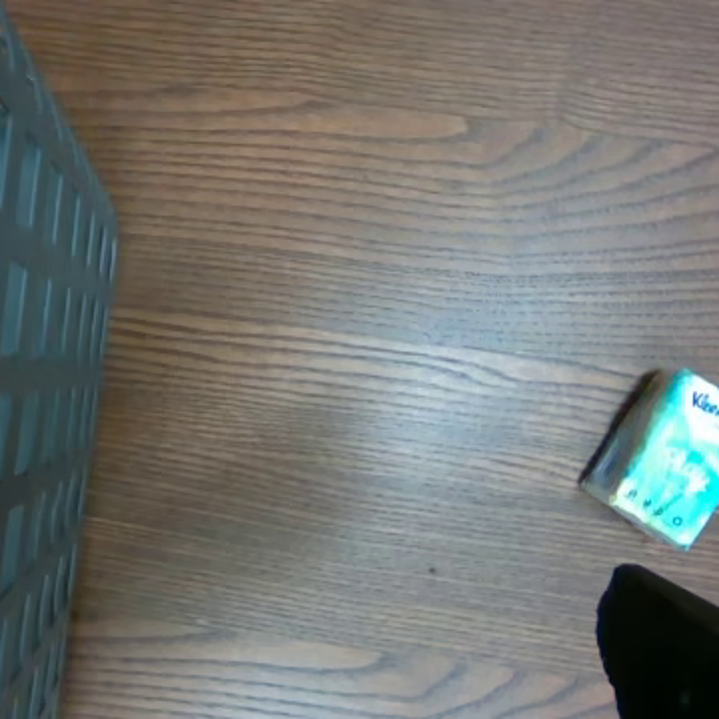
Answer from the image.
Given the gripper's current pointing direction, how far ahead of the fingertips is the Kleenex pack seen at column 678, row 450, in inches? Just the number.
7.3
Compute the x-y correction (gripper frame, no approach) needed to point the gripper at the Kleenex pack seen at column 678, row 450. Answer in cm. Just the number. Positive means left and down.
[-18.4, 10.0]
